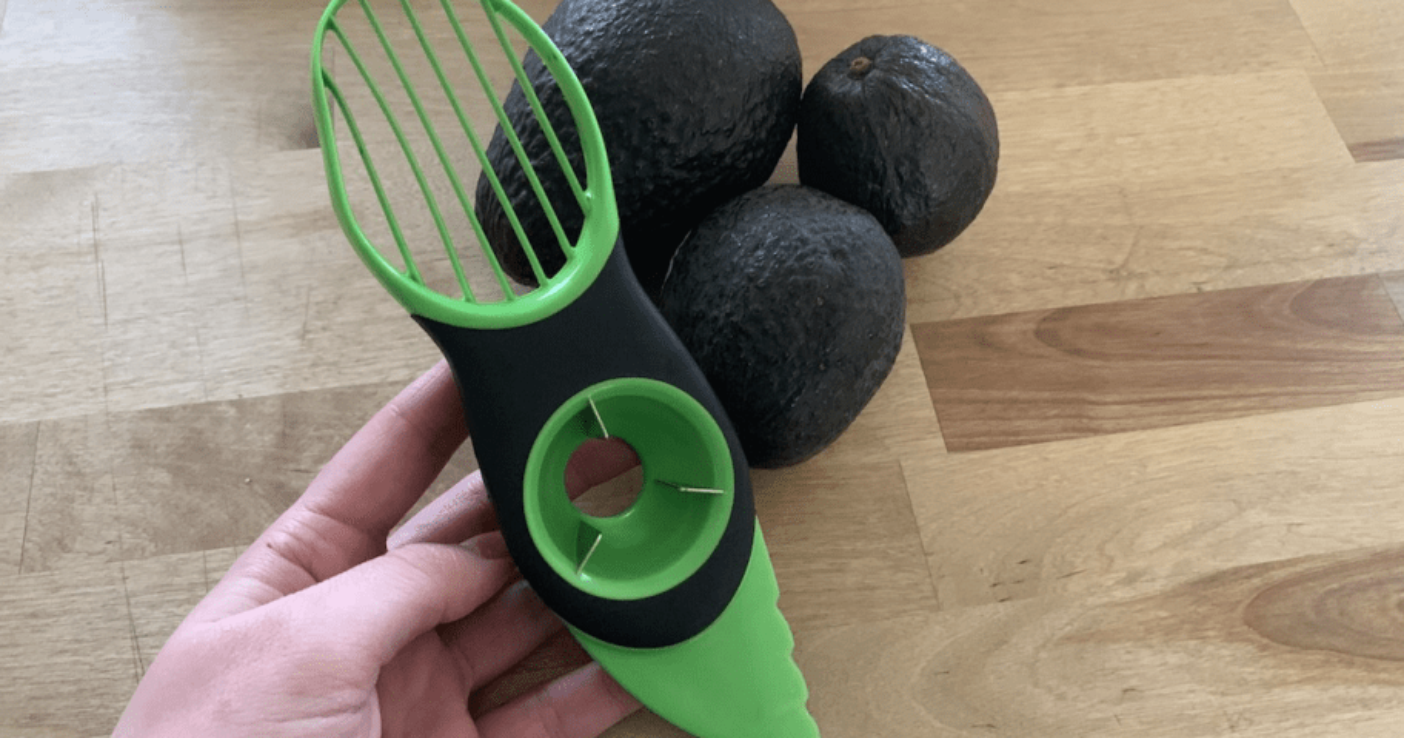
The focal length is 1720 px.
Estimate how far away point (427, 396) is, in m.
0.429
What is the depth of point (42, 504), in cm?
44.1
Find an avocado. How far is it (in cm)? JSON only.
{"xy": [788, 315], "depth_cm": 40.1}
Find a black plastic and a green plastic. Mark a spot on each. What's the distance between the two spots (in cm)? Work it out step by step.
Black plastic: at (551, 379), depth ≈ 38.7 cm
Green plastic: at (659, 504), depth ≈ 41.4 cm
Gap in the image plane ≈ 3.8 cm
Depth gap = 41.4 - 38.7 = 2.7 cm
Total distance = sqrt(gap in the image plane^2 + depth gap^2) = sqrt(3.8^2 + 2.7^2) = 4.7 cm
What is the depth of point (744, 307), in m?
0.402
